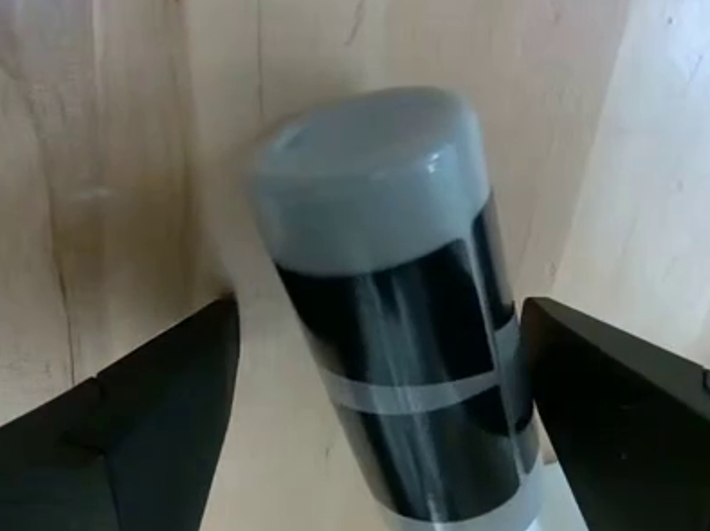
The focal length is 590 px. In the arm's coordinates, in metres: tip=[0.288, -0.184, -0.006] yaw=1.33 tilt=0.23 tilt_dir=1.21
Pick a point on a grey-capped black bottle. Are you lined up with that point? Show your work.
Grey-capped black bottle: at (393, 344)
Going straight down, the gripper lands at: (397, 333)
Gap right in the picture ≈ -0.009 m
Gap up in the picture ≈ 0.014 m
Picture right, in the arm's axes = (cos(yaw), sin(yaw)) = (cos(1.33), sin(1.33)) = (0.238, 0.971)
Picture up, in the arm's axes = (-sin(yaw), cos(yaw)) = (-0.971, 0.238)
Move = gap right * picture right + gap up * picture up = -0.009 * (0.238, 0.971) + 0.014 * (-0.971, 0.238) = (-0.016, -0.005) m
New position = tip + move = (0.288, -0.184) + (-0.016, -0.005) = (0.272, -0.189) m
Length of the move = sqrt((-0.016)^2 + (-0.005)^2) = 0.017 m
Lined up (within 0.02 m)? 0.017 < 0.02, so yes
